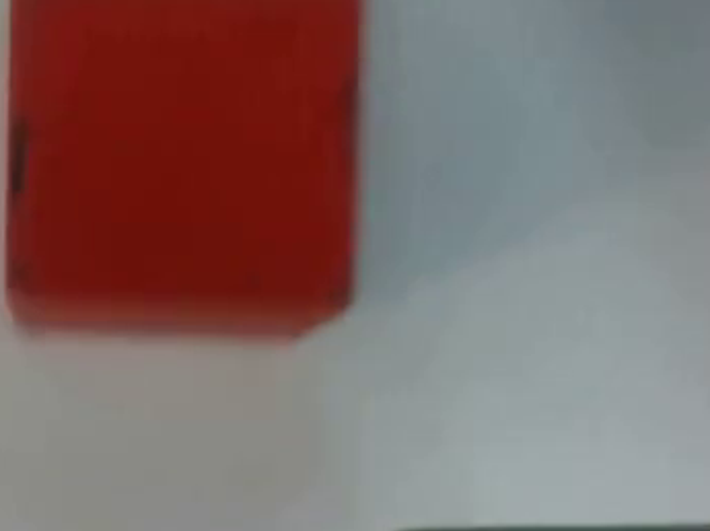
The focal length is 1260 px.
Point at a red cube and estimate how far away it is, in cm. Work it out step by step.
Position in the image: (184, 93)
Edge pixels: (10, 131), (354, 142)
Apparent size = sqrt((354 - 10)^2 + (142 - 131)^2) = 344 px
Actual size ≈ 5.0 cm
Depth = focal length * actual size / apparent size = 1260 * 5.0 / 344 = 18.3 cm
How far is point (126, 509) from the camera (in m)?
0.227
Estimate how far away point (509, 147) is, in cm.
23.9
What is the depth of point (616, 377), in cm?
23.8
